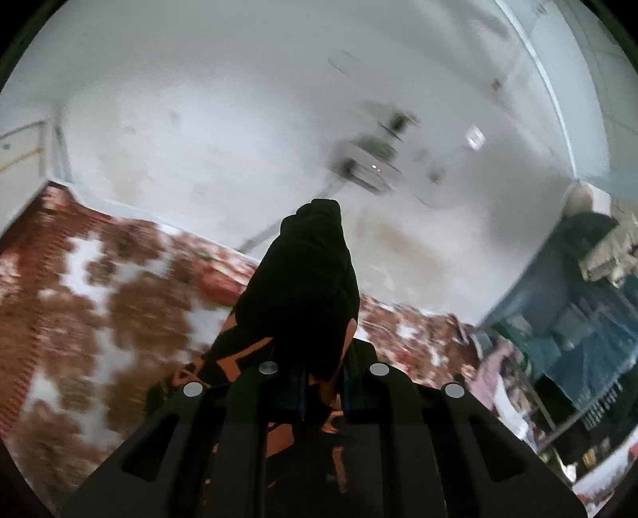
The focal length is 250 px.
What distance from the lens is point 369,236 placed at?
29.44 inches

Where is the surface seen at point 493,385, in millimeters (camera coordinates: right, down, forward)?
(849, 615, 883)

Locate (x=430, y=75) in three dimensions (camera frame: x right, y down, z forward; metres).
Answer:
(0.291, -0.512, 0.474)

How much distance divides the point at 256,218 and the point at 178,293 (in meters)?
0.29

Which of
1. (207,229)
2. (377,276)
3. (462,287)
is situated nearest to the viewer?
(207,229)

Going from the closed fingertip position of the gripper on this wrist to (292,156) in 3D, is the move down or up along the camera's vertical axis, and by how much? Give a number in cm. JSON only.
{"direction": "up", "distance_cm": 30.0}

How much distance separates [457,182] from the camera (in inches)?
27.11

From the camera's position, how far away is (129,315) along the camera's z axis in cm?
37.0

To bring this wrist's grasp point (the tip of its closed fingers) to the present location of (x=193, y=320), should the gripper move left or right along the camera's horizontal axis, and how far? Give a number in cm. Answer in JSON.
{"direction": "left", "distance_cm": 28.4}

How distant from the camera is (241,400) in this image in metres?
0.06

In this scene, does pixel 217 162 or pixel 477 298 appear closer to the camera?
pixel 217 162

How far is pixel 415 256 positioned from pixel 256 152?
625 mm

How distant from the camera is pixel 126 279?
407mm

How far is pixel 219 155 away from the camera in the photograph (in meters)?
0.53

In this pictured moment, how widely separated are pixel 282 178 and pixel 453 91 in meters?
0.56

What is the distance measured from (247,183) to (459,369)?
1.15 m

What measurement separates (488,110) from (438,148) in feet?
0.84

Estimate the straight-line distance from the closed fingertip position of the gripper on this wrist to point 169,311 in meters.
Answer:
0.46

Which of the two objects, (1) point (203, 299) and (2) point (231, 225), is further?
(2) point (231, 225)

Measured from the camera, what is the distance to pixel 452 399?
0.06 metres

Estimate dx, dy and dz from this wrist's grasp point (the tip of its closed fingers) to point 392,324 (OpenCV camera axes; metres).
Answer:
(0.258, 0.196, 0.729)

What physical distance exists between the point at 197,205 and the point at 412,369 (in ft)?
2.87

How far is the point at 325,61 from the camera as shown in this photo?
0.44m

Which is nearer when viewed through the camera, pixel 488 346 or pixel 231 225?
pixel 231 225

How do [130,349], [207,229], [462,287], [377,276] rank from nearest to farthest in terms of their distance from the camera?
1. [130,349]
2. [207,229]
3. [377,276]
4. [462,287]

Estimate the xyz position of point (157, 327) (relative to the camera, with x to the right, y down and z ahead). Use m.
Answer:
(-0.336, 0.132, 0.400)

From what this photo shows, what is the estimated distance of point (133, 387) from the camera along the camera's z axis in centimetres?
28.2
